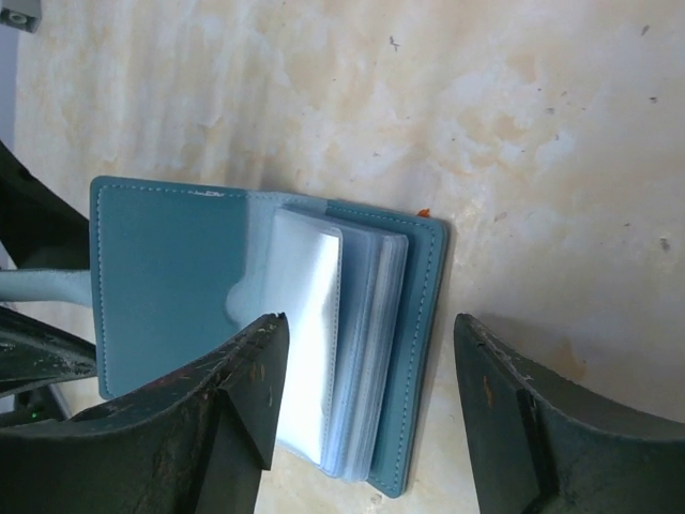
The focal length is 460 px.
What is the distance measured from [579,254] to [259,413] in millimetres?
95

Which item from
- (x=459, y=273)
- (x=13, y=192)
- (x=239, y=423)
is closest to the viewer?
(x=239, y=423)

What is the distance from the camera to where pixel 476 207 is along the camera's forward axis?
14.6 centimetres

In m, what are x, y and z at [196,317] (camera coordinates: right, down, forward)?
(-0.062, 0.026, 0.204)

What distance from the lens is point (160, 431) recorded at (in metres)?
0.066

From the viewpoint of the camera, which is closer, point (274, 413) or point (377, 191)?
point (274, 413)

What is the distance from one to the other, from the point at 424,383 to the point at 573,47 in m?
0.116

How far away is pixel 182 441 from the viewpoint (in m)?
0.071

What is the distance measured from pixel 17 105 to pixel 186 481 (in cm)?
65.7

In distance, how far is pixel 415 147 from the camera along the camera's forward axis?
163 millimetres

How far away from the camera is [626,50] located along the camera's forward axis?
11.3 cm

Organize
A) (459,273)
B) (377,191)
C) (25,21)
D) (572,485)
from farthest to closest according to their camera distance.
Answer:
(25,21) → (377,191) → (459,273) → (572,485)

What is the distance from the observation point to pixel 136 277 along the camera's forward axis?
0.202m

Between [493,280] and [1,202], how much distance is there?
245 millimetres

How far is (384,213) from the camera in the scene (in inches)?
6.68

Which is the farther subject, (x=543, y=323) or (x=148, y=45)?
(x=148, y=45)

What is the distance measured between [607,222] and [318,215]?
0.333 feet

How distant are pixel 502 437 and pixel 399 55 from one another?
0.440 feet

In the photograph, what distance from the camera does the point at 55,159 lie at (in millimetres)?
476

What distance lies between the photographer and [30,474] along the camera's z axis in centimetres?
4.6

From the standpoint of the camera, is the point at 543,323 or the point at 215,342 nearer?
the point at 543,323

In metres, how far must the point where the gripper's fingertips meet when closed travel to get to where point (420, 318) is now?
0.020

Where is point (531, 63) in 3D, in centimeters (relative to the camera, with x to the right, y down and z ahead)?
(5.6, -5.7, 13.2)

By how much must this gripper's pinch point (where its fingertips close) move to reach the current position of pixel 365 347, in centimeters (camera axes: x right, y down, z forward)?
(0.0, 1.0, 1.2)

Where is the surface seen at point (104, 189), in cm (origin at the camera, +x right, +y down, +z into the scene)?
(-9.7, -2.8, 19.8)

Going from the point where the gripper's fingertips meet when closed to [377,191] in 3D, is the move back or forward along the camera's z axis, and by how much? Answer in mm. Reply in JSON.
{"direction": "forward", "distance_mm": 27}

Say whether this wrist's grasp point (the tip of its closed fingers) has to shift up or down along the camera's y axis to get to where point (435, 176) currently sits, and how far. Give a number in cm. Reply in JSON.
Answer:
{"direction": "up", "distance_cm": 4.9}
